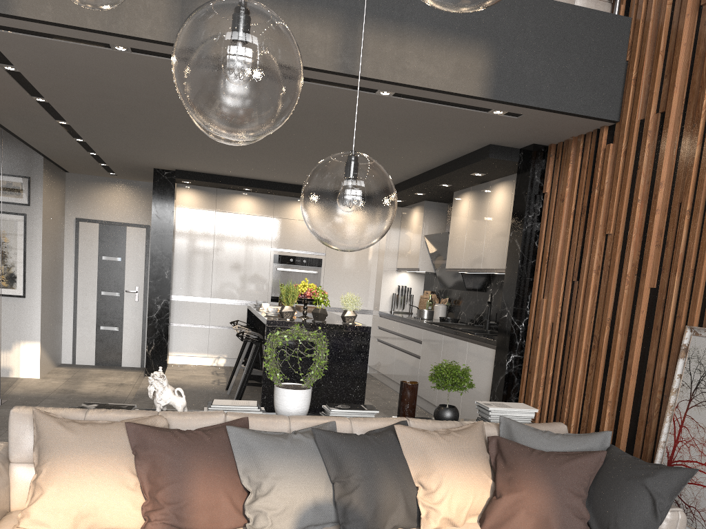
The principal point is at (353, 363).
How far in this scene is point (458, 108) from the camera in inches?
148

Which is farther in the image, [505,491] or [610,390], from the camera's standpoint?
[610,390]

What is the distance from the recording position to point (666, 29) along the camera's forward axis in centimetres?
338

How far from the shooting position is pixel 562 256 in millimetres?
4225

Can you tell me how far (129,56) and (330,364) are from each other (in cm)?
271

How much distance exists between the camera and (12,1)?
288cm

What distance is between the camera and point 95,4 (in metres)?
1.29

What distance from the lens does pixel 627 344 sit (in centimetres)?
357

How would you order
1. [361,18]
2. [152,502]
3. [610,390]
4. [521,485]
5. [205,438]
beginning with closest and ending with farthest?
[152,502], [205,438], [521,485], [361,18], [610,390]

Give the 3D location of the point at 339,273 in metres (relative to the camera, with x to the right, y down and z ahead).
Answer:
(-0.18, -1.22, 8.25)

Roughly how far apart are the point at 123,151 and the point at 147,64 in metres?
3.10

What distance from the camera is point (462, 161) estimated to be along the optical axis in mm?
5057

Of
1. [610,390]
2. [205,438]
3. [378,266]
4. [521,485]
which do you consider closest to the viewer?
[205,438]

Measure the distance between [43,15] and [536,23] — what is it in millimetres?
2650

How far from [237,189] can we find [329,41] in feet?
15.4

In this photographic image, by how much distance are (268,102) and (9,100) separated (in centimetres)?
453

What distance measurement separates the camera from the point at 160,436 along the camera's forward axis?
8.78 ft

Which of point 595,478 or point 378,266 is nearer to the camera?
point 595,478

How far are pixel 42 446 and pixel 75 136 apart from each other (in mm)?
4228

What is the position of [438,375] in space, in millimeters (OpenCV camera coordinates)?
(518, 75, 3643)

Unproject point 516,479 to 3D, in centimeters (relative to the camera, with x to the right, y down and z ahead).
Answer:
(80, 57, 296)

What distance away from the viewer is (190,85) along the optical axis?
104 centimetres
